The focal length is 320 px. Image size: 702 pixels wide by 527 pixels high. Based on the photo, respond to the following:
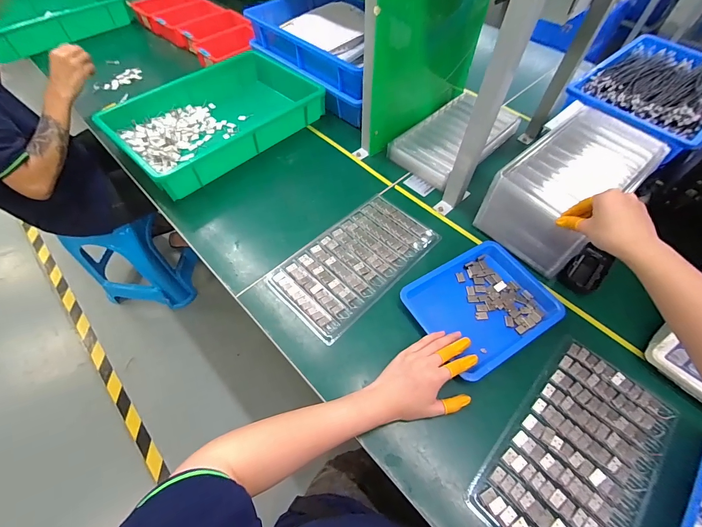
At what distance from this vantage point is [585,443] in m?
0.414

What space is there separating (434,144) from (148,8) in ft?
3.644

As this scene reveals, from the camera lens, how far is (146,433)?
110.9 cm

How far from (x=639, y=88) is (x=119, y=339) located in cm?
185.5

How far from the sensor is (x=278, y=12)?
889 millimetres

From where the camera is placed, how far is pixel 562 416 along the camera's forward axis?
17.12 inches

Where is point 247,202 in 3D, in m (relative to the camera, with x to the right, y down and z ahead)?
(-0.256, -0.151, 0.809)

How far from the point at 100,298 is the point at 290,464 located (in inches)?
55.72

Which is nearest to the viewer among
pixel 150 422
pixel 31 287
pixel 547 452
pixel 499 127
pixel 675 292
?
pixel 675 292

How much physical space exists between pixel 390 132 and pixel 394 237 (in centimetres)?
29.2

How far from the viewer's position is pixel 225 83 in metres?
0.860

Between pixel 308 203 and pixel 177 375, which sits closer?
pixel 308 203

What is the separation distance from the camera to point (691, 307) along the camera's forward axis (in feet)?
0.968

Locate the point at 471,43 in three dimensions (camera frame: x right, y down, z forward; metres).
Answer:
(0.290, -0.528, 0.772)

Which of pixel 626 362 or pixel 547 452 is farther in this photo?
pixel 626 362

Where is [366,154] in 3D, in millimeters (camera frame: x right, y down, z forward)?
(38, -251, 743)

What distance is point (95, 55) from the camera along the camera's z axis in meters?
1.043

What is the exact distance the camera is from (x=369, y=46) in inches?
22.47

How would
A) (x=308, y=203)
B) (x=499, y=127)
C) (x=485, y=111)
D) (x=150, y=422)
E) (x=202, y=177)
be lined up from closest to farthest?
1. (x=485, y=111)
2. (x=202, y=177)
3. (x=499, y=127)
4. (x=308, y=203)
5. (x=150, y=422)

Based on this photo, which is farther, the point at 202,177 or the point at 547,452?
the point at 202,177

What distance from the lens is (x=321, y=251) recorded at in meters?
0.587

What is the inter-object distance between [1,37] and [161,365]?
1115mm

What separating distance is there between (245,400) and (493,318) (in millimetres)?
998
